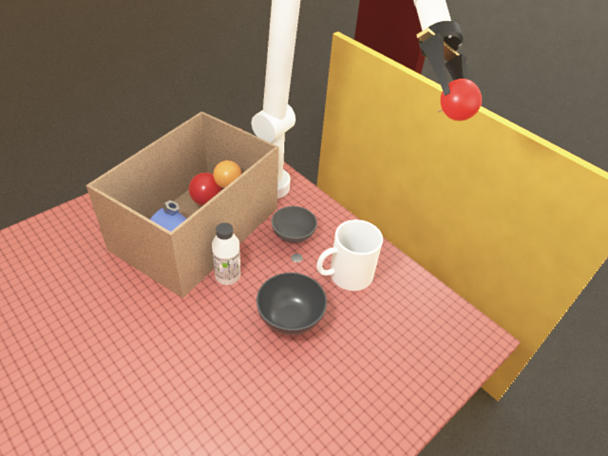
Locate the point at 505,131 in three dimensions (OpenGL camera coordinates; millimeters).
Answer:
(447, 214, -1105)

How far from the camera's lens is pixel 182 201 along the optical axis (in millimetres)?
1096

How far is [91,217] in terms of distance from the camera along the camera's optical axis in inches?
41.34

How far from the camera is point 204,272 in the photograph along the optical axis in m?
0.95

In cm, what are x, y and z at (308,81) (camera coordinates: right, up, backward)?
(2.3, 83.7, -284.0)

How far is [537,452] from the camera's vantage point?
144.2cm

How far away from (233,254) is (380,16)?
190.0 cm

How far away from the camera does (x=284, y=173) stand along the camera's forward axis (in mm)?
1136

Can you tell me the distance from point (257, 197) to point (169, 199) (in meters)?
0.21

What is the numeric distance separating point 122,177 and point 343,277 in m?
0.45

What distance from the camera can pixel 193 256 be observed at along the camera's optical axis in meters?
0.89

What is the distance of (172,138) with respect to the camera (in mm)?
1000

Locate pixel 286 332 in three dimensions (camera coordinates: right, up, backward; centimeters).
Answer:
(-3.0, -17.4, -83.1)

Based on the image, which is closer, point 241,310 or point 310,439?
point 310,439

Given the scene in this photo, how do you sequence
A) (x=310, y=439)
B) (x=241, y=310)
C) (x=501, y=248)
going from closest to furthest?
1. (x=310, y=439)
2. (x=241, y=310)
3. (x=501, y=248)

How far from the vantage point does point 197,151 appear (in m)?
1.09

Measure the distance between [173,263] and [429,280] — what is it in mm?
494

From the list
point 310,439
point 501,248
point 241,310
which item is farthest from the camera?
point 501,248

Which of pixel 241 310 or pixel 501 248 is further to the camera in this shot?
pixel 501 248

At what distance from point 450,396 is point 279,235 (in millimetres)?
432

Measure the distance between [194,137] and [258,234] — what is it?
249 millimetres

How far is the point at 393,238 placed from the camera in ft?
5.15
